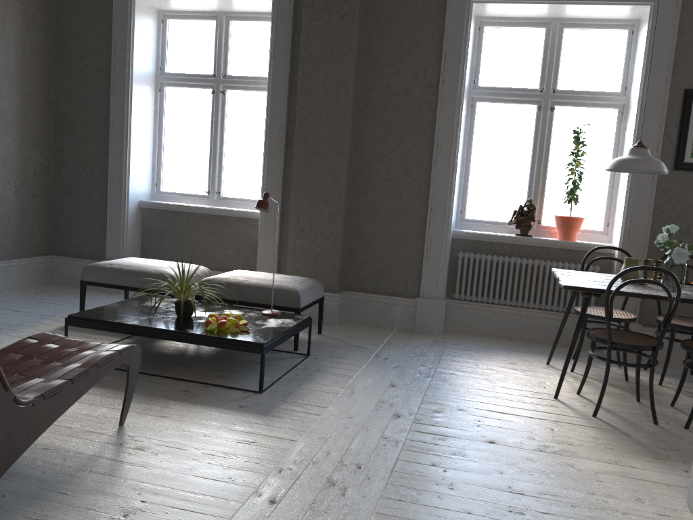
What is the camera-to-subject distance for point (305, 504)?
2.29 m

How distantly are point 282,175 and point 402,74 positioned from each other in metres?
1.35

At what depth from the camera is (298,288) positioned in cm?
436

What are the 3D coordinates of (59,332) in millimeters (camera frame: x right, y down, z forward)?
(-2261, 521, 4336)

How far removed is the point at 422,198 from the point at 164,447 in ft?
10.2

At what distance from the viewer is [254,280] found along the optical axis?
14.6 ft

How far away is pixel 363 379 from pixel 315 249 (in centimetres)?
164

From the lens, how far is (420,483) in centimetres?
253

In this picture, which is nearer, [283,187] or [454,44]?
[454,44]

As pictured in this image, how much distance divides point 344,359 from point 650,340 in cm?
198

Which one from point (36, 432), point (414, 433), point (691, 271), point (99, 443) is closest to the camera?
point (36, 432)

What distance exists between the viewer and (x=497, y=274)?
16.9ft

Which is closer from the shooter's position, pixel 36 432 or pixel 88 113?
pixel 36 432

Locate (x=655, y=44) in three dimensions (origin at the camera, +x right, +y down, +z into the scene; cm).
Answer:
(216, -165, 457)

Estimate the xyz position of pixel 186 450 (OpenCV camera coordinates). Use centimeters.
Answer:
(-82, 84, 265)

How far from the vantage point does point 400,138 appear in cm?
511

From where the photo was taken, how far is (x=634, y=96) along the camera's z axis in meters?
4.83

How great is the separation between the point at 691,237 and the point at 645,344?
5.32 feet

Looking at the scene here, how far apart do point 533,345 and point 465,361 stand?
935 mm

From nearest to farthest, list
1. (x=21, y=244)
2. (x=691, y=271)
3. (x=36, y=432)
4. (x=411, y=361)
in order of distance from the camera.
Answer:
1. (x=36, y=432)
2. (x=411, y=361)
3. (x=691, y=271)
4. (x=21, y=244)

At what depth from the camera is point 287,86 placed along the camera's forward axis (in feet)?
17.2

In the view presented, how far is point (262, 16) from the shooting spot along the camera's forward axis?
5673 mm

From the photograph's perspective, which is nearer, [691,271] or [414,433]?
[414,433]
